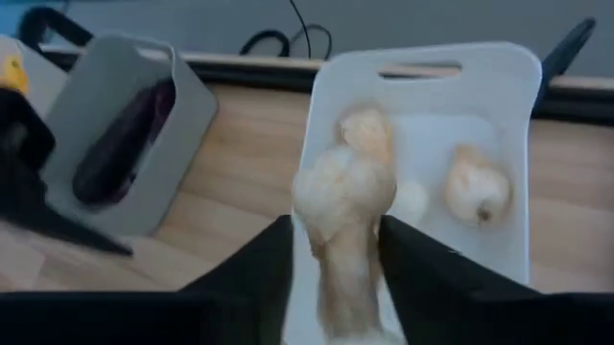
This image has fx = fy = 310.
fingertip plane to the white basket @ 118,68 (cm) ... 26.6
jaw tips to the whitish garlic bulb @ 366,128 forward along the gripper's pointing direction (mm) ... 150
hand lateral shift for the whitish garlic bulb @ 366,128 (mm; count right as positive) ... 33
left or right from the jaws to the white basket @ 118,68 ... left
